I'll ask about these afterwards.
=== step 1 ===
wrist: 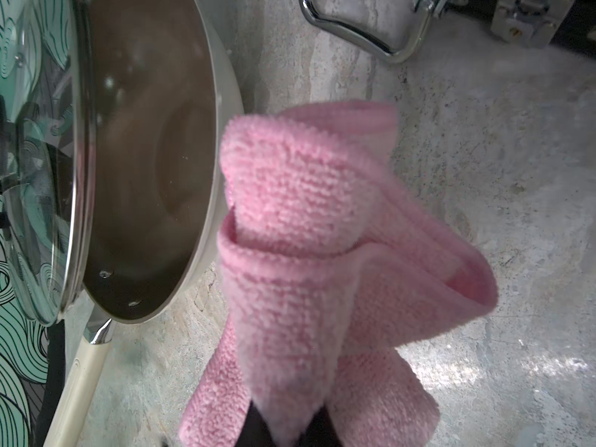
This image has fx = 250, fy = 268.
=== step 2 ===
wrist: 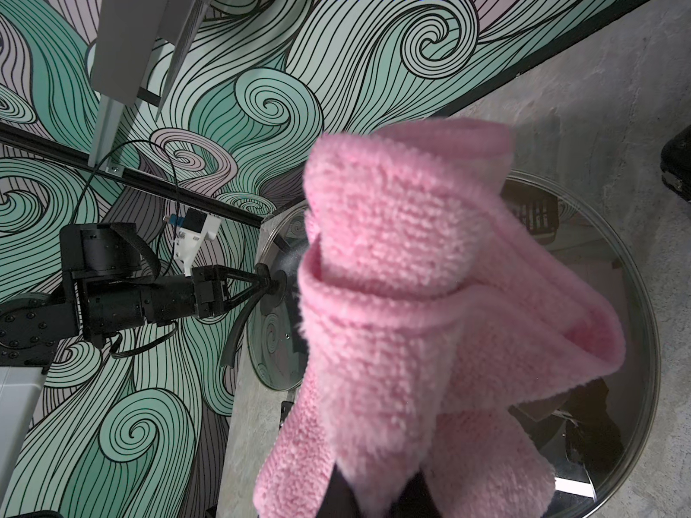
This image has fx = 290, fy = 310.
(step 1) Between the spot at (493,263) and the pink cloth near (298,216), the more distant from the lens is the spot at (493,263).
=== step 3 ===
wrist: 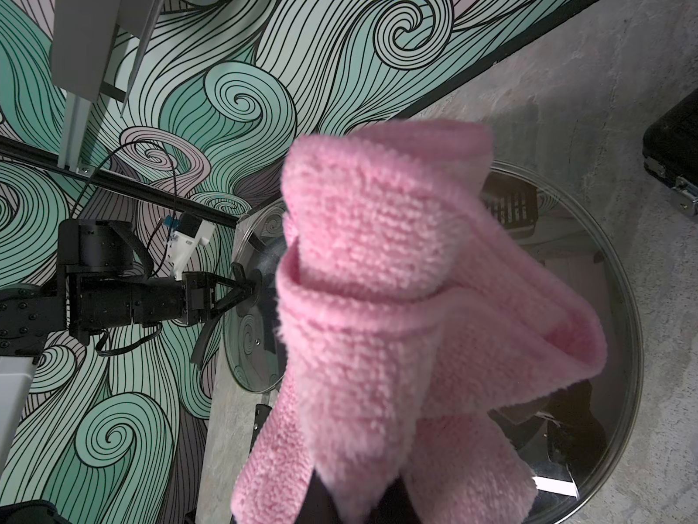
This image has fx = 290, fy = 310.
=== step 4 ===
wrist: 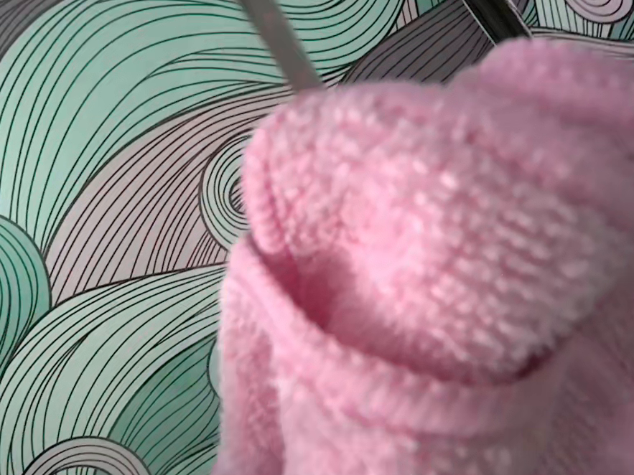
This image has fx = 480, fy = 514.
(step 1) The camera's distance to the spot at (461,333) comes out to 17.3cm.
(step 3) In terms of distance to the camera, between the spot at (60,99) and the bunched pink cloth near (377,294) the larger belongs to the spot at (60,99).
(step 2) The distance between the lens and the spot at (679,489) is 20.2cm.
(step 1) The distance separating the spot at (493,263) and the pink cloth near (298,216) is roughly 16.0cm.
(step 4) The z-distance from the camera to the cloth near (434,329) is 5.3cm.
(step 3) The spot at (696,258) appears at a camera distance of 22.9cm.
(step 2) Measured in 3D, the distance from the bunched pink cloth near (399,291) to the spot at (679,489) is 32.7cm.
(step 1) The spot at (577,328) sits 14.7cm from the camera.
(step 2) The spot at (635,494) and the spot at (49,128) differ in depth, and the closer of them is the spot at (635,494).
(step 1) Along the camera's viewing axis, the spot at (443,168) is 17.4cm out.
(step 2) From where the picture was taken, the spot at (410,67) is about 44.4cm away.
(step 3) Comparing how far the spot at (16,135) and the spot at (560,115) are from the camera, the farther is the spot at (16,135).
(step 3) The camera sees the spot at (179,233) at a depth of 42.0cm.
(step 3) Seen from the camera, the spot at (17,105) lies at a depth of 54.2cm.
